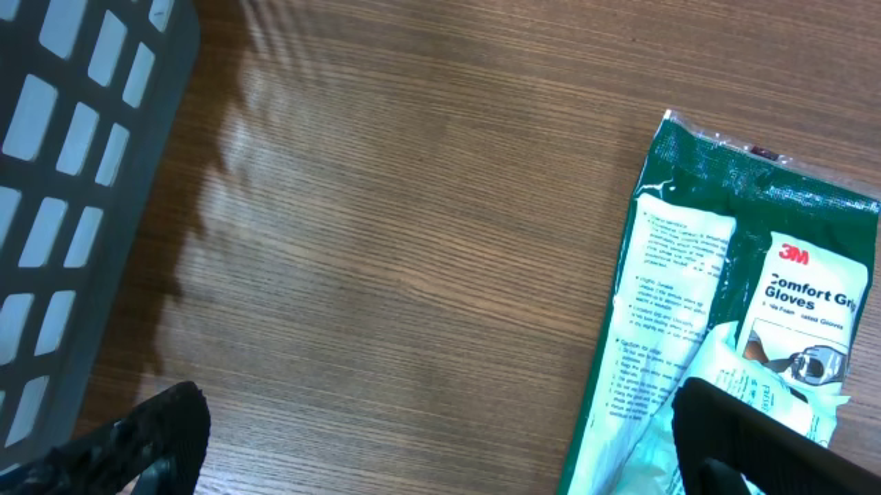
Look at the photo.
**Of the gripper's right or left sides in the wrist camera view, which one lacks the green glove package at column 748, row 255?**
left

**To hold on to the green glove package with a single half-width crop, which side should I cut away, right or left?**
left

